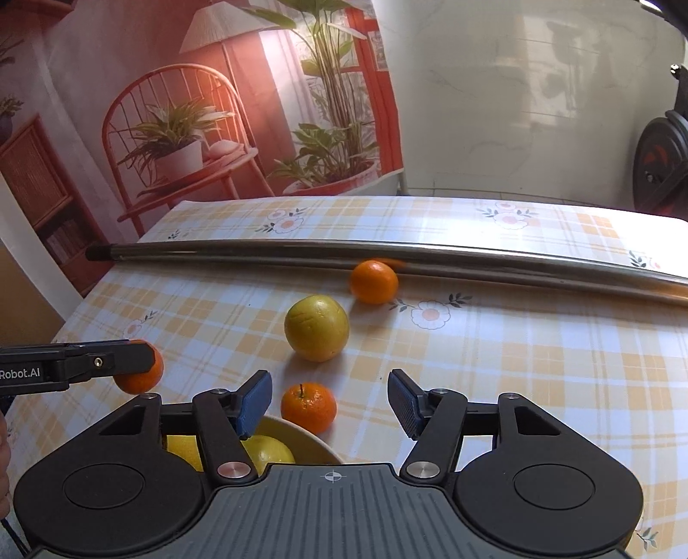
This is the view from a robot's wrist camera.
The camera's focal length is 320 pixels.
camera to the spot at x=592, y=223 distance pls
Reply in plain English.
Approximately 27.0 cm.
Between the spot at x=425, y=263 and the spot at x=434, y=72, which is nearer the lens? Reply in plain English.
Pretty sure it's the spot at x=425, y=263.
From this vantage point, how far off is the spot at x=294, y=323? Reply in plain English.
Roughly 22.0 cm.
